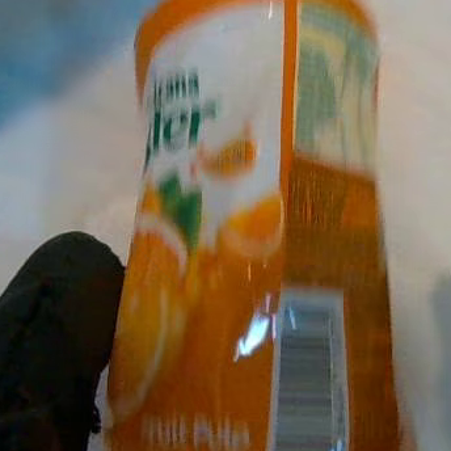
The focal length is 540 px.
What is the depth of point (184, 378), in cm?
7.6
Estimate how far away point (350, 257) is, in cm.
8.6
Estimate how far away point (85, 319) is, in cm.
7.9
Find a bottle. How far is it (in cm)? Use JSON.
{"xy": [261, 422], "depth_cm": 7.3}
